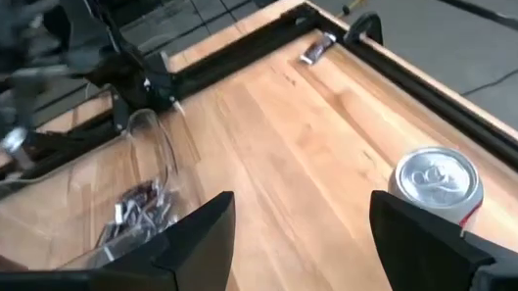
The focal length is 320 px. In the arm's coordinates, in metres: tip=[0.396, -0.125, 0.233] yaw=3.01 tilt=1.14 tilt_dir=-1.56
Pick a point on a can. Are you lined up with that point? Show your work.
Can: pixel (439, 185)
Spot straight below the gripper: below the image
Error right in the image ≈ 0.073 m
Error up in the image ≈ 0.074 m
Image right, in the arm's axes = (cos(yaw), sin(yaw)) = (cos(3.01), sin(3.01)) = (-0.991, 0.131)
Image up, in the arm's axes = (-sin(yaw), cos(yaw)) = (-0.131, -0.991)
Move = error right × image right + error up × image up = 0.073 × (-0.991, 0.131) + 0.074 × (-0.131, -0.991) = (-0.082, -0.064) m
Target = tip + move = (0.396, -0.125) + (-0.082, -0.064) = (0.314, -0.189) m
Length of the move = √((-0.082)² + (-0.064)²) = 0.104 m
Lined up (within 0.02 m)? 0.104 ≥ 0.02, so no
